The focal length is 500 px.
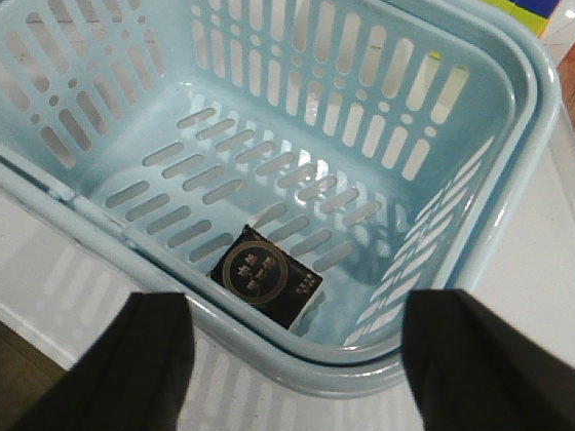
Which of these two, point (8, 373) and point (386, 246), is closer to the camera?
point (386, 246)

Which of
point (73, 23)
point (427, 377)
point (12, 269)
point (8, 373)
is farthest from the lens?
point (8, 373)

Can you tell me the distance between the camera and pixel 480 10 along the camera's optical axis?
0.924 feet

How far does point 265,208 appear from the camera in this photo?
0.426m

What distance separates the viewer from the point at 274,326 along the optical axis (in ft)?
0.684

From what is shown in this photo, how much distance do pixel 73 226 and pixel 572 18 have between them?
0.528 meters

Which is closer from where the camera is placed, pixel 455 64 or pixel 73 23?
pixel 455 64

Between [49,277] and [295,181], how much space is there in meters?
0.213

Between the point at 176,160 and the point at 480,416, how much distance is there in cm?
39.3

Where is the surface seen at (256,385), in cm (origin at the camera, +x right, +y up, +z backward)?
(-2.3, -12.4, -37.8)

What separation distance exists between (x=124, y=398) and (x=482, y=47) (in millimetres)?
279

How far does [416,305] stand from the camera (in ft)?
0.359

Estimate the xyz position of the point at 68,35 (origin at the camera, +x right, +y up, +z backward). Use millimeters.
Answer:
(-150, 123, -343)

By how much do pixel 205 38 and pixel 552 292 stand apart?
35.2 centimetres

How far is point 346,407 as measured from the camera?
37.4cm

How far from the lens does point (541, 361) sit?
0.273ft

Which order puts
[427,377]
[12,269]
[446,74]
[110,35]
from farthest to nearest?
1. [12,269]
2. [110,35]
3. [446,74]
4. [427,377]

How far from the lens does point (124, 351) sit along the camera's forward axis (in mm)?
93

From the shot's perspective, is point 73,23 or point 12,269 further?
point 12,269

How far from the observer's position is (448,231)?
0.239 m

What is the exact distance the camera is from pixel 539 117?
255 mm

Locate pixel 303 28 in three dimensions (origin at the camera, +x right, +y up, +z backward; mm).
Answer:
(11, 135, -359)

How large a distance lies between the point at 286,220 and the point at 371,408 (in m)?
0.156
